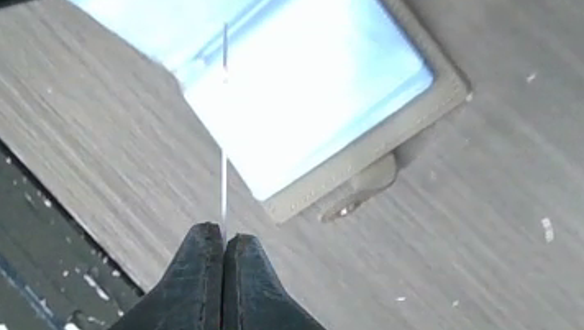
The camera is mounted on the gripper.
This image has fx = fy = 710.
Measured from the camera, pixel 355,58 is 289 millimetres away.
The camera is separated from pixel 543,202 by 289 millimetres.
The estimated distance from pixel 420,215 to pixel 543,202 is 50 millimetres.
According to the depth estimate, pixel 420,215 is 309 millimetres from the camera.
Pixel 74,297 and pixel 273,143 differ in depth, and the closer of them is pixel 273,143.
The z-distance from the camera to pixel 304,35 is 294 millimetres.
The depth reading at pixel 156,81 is 337 millimetres.
